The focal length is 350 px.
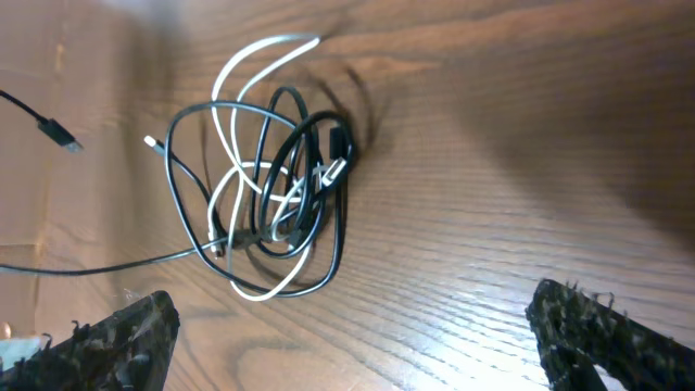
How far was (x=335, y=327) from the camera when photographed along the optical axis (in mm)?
223

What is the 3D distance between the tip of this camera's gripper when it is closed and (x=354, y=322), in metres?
0.126

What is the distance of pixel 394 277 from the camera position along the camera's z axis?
19.8cm

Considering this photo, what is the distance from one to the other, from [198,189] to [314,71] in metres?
0.178

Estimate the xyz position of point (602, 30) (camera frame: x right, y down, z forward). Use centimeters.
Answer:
(10.5, -6.6, 14.2)

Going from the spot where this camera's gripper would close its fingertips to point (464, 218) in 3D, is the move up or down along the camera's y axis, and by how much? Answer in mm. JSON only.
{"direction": "up", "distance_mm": 23}

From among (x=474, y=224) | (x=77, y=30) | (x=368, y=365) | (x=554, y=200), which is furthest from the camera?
(x=77, y=30)

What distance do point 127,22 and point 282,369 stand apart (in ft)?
1.778

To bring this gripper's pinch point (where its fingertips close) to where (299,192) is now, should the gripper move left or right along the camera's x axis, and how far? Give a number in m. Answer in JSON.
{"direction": "left", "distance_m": 0.030}

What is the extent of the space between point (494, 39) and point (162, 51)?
15.92 inches

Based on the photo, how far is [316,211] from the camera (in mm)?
224

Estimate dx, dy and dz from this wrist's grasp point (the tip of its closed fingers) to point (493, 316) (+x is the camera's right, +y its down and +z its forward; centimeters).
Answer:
(6.9, 2.2, 6.7)

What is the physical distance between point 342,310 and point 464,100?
0.141m

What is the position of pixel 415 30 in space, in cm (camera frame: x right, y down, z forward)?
(4.0, -9.2, 19.9)

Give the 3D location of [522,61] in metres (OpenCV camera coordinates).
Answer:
(0.082, -0.061, 0.161)

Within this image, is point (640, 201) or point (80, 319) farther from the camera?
point (80, 319)

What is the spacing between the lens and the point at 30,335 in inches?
32.10

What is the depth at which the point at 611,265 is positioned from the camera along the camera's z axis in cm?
13.5

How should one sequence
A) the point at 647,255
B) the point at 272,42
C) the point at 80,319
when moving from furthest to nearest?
1. the point at 80,319
2. the point at 272,42
3. the point at 647,255

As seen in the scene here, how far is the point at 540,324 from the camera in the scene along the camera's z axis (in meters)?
0.091

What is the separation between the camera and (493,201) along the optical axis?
0.165 metres

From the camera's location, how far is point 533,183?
0.155 m

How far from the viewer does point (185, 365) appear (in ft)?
1.130

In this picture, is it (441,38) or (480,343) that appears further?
(441,38)

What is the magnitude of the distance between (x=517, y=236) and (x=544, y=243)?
0.037ft

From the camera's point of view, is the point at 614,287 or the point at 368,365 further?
the point at 368,365

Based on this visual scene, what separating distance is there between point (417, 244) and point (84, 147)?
0.678 metres
